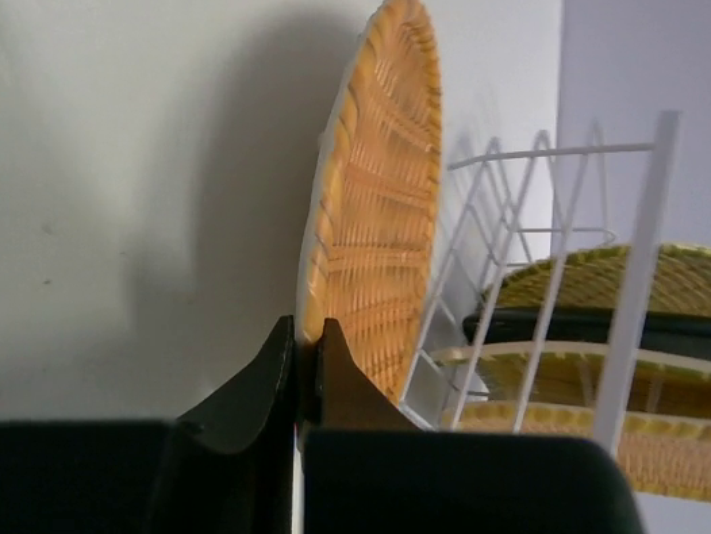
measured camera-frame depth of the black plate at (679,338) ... 10.7 inches
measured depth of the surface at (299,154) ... 7.6 inches
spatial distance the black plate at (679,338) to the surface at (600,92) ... 13.5 inches
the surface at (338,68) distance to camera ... 8.1 inches
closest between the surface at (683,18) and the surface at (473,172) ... The surface at (473,172)
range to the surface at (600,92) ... 20.9 inches
